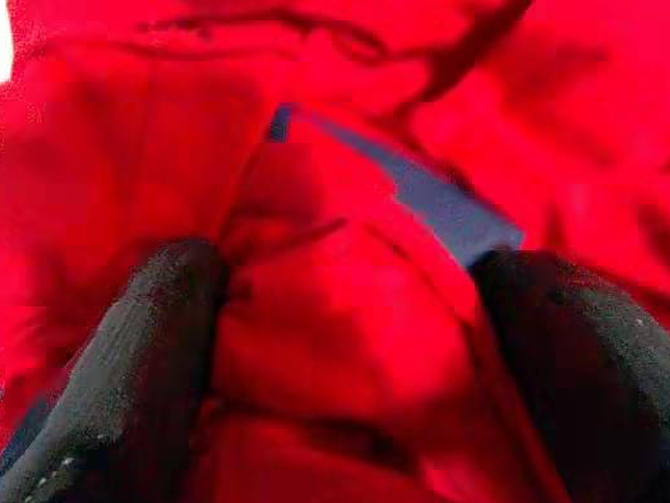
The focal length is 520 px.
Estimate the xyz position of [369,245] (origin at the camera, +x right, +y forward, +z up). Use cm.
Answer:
(0.6, 8.8, 0.1)

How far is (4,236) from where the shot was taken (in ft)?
0.28

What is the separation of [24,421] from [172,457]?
0.02 m

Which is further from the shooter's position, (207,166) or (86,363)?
(207,166)

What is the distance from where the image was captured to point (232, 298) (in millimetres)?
89

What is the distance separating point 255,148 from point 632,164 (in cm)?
7.1

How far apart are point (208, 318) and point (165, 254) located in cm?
1.3

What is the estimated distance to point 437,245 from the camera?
0.09 m

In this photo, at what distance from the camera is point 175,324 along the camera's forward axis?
2.83 inches

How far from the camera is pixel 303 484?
70 millimetres

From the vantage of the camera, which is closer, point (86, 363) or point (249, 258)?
point (86, 363)

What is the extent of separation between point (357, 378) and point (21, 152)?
0.07 meters

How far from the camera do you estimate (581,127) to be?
9.8 centimetres

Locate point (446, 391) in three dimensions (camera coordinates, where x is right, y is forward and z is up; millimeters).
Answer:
(17, 83, -22)

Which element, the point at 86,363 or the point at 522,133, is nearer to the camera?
the point at 86,363

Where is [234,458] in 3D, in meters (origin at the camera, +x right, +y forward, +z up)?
(-0.015, 0.075, -0.030)

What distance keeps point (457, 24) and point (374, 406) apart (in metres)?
0.08

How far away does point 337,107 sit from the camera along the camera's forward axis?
0.348 feet

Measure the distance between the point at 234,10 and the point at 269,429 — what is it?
8.1cm

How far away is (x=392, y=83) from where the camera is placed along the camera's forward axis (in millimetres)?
108

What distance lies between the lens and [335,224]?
89 mm
